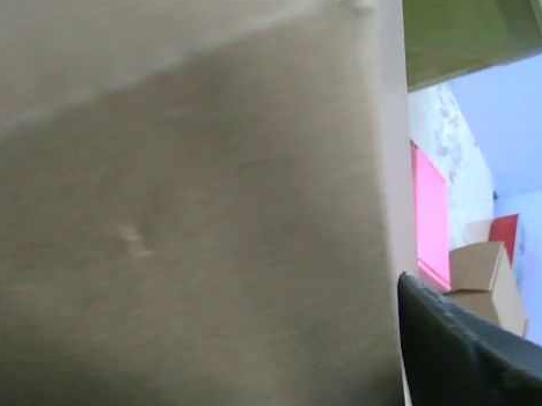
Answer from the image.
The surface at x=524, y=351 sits 8 cm from the camera.
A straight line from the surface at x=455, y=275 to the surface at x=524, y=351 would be 44 cm long.
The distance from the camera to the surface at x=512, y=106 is 69 cm.
